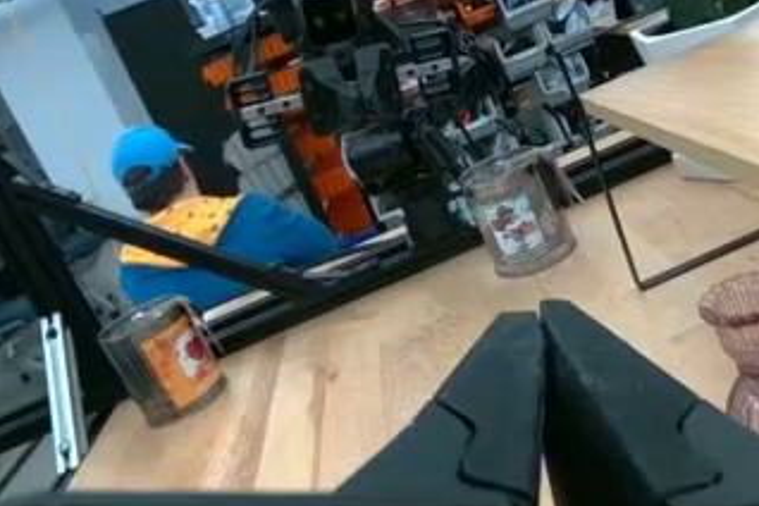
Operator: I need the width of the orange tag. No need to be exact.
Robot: Roughly 48 millimetres.
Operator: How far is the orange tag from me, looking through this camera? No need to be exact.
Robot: Roughly 659 millimetres.
